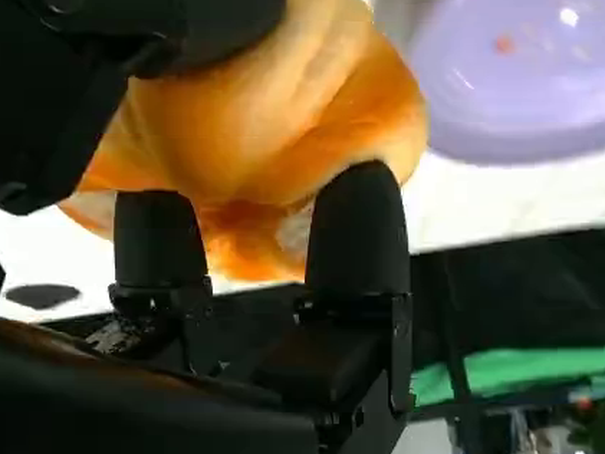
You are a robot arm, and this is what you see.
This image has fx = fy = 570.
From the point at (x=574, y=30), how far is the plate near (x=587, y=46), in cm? about 1.6 centimetres
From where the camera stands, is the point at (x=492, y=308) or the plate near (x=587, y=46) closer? the plate near (x=587, y=46)
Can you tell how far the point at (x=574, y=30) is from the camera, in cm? about 22.8 centimetres
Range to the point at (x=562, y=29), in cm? about 22.7 centimetres
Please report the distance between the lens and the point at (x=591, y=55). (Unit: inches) about 9.6 inches
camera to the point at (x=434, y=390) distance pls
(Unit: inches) about 31.9 inches
